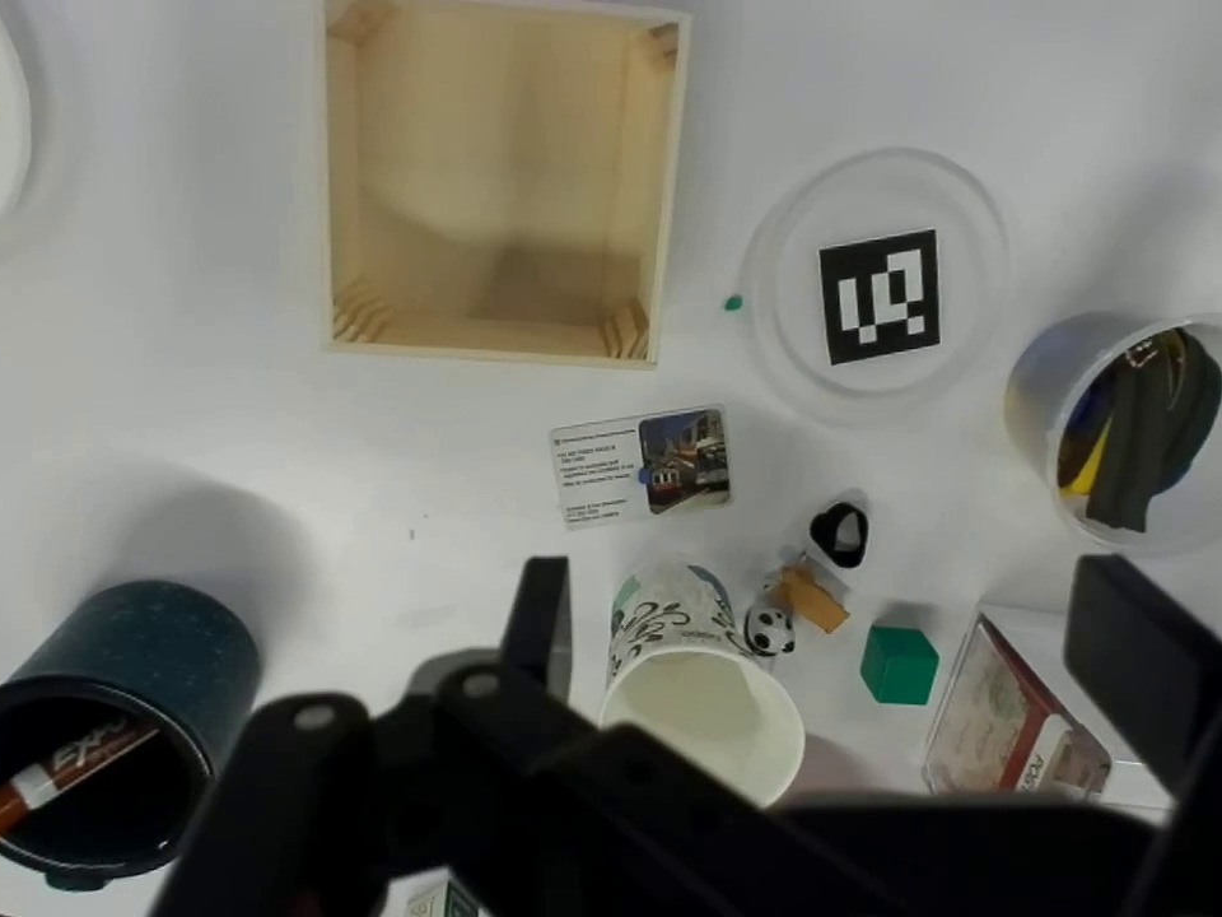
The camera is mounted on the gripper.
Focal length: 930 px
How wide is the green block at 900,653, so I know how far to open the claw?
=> Around 38 millimetres
